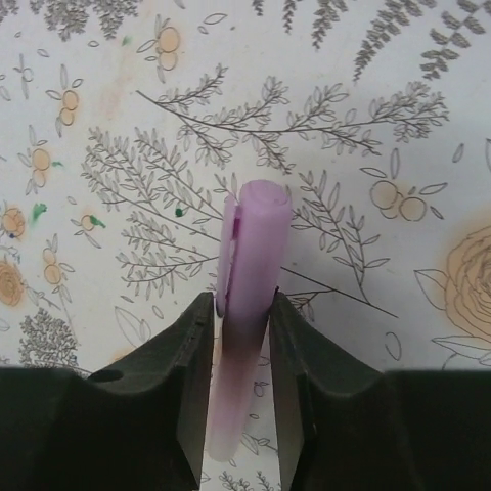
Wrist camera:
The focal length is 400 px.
The gap between the jaw tips and the pink marker at x=256, y=224 is about 4 centimetres.
